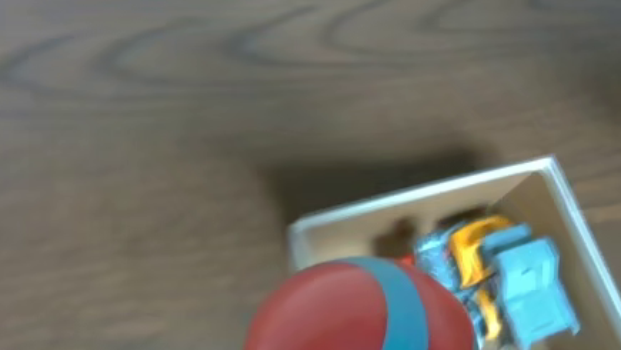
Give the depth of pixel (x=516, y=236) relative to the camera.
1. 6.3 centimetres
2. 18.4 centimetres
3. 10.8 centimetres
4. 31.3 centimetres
4
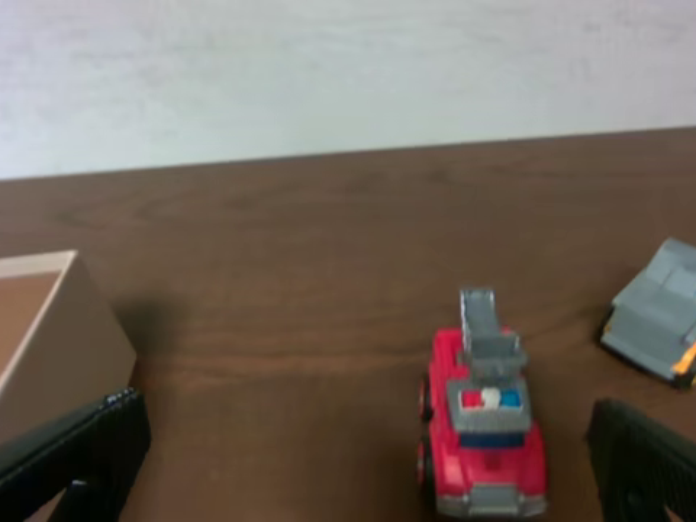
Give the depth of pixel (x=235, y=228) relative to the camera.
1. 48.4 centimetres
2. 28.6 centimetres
1
